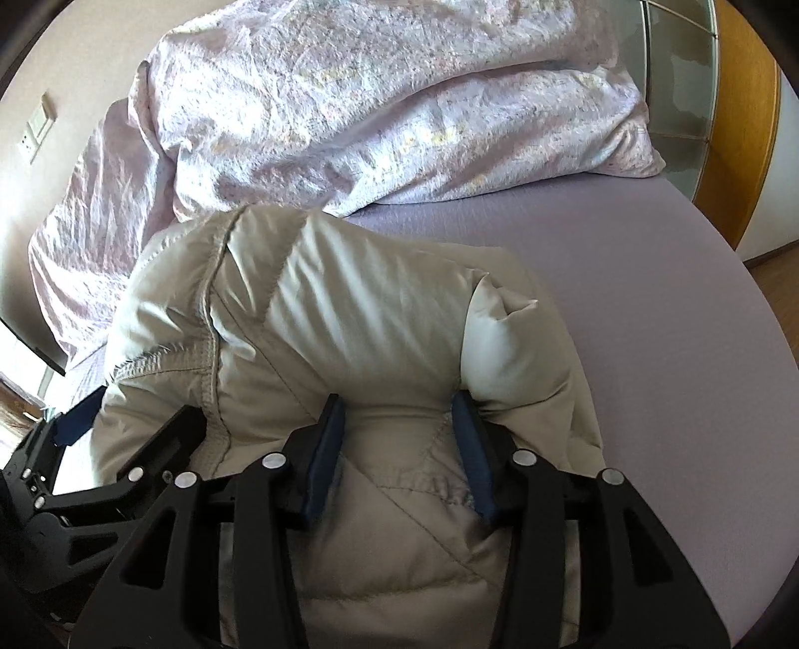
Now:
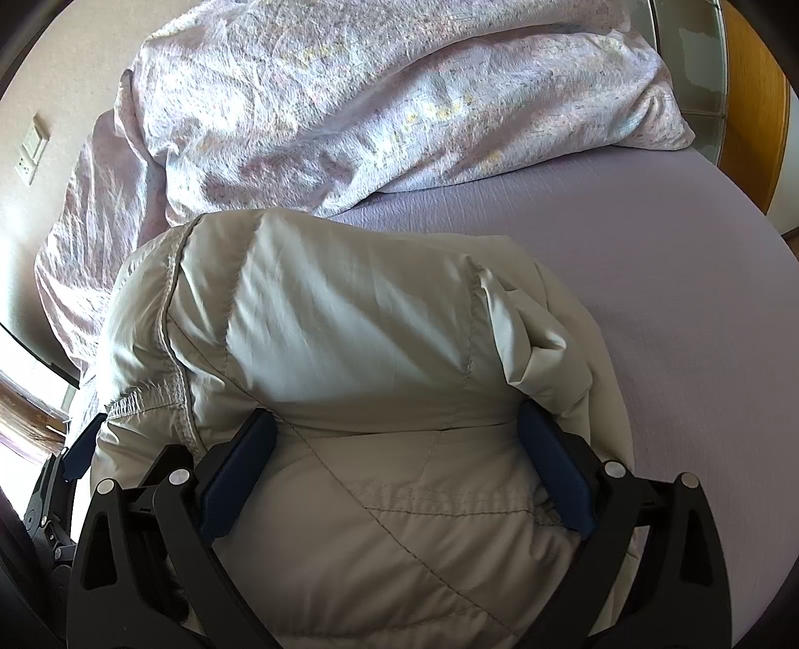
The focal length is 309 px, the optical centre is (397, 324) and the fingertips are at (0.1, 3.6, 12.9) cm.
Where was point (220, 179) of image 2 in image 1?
[232, 180]
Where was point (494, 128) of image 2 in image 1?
[480, 155]
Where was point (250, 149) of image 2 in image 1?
[264, 155]
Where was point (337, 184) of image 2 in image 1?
[339, 194]
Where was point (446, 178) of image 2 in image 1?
[435, 195]
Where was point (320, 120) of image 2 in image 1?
[330, 136]
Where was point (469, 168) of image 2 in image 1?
[455, 188]
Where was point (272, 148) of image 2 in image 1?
[285, 156]
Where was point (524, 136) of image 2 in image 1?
[505, 163]
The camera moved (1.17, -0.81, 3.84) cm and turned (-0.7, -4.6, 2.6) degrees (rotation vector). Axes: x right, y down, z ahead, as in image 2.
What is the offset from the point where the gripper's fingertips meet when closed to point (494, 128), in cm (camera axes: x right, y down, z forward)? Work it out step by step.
Same point in image 1: (480, 155)
Lens distortion: too large to triangulate
Estimated depth ≈ 19.5 cm
Right of the camera ≈ 7.5 cm
Down from the camera ≈ -15.2 cm
Offset = (right, down, depth) − fingertips = (7.5, -15.2, 19.5) − (0.1, 3.6, 12.9) = (7.4, -18.8, 6.6) cm
Between the fingers? no
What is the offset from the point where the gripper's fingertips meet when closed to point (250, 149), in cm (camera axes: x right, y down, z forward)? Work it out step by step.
Same point in image 1: (264, 155)
Lens distortion: too large to triangulate
Estimated depth ≈ 21.9 cm
Right of the camera ≈ -13.0 cm
Down from the camera ≈ -15.5 cm
Offset = (right, down, depth) − fingertips = (-13.0, -15.5, 21.9) − (0.1, 3.6, 12.9) = (-13.1, -19.1, 9.0) cm
Between the fingers? no
